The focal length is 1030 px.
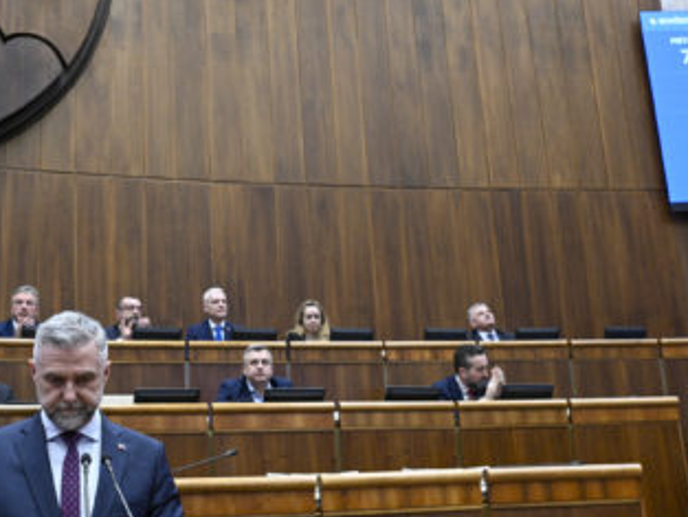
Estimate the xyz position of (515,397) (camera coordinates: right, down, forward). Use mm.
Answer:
(768, 628, 4782)

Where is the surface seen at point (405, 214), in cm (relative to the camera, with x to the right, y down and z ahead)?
(47, -34, 811)

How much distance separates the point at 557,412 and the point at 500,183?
3894 millimetres

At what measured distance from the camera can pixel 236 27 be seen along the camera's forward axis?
7.96 m

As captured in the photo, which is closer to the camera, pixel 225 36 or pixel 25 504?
pixel 25 504

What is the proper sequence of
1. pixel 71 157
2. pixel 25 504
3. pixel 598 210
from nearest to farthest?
pixel 25 504 → pixel 71 157 → pixel 598 210

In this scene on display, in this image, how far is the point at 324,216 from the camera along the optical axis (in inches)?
310

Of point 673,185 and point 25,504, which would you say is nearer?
point 25,504

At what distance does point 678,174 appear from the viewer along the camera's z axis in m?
8.44

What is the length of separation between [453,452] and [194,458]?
1136 mm

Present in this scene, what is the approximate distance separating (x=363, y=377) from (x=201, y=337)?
41.2 inches

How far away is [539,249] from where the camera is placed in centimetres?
838

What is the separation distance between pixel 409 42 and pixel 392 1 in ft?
1.24

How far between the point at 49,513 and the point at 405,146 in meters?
6.51

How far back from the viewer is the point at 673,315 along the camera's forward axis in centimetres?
848

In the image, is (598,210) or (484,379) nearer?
(484,379)

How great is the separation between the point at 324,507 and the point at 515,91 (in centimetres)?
610

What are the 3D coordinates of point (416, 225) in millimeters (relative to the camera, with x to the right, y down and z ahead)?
(552, -256, 8131)

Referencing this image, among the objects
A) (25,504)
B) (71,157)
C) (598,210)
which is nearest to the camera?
(25,504)

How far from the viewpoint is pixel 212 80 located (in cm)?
778

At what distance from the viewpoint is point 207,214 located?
755 cm

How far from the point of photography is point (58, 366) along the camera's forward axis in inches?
79.8

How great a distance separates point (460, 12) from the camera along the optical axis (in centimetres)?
867
